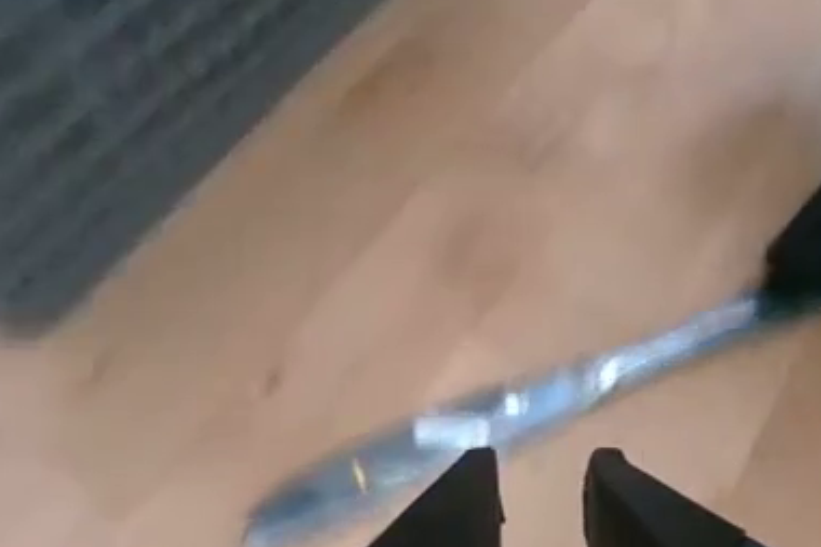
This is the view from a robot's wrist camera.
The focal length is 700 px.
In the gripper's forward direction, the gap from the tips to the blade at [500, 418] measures 9.5 cm.
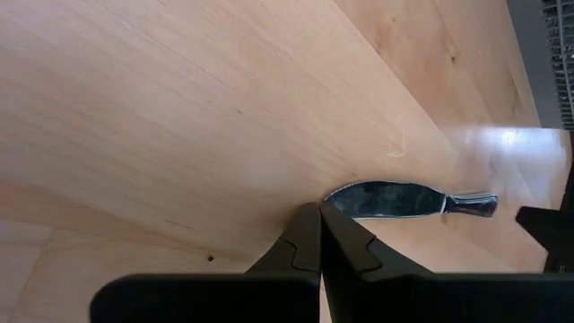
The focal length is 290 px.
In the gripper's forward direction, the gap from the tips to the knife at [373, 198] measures 2.2 cm.
